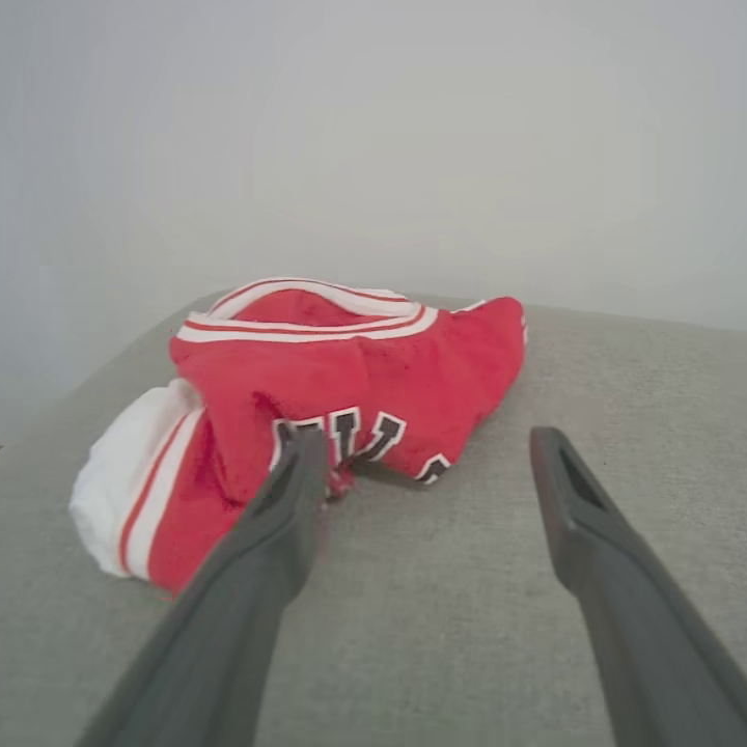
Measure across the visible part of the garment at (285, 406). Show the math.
Physical size: about 26.8 cm
Opposite edges: (71, 497), (521, 307)
Size in pixels = sqrt((521 - 71)^2 + (497 - 307)^2) = 488 px
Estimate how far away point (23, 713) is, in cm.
17.3
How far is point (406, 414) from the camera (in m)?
0.237
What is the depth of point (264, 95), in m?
0.547
